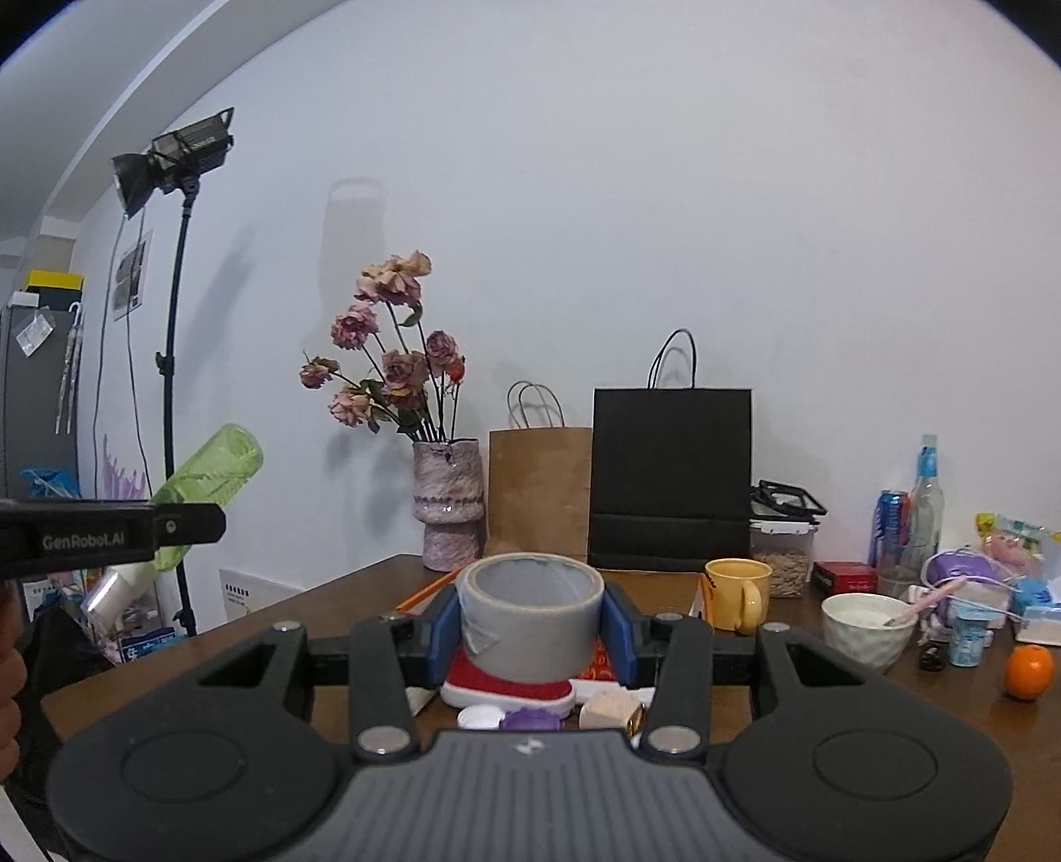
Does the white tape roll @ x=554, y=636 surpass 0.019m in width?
Yep

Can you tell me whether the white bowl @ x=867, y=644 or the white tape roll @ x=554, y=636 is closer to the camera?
white tape roll

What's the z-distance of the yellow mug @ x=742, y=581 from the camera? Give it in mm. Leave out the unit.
584

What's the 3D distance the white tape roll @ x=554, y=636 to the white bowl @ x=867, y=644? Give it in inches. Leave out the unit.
18.6

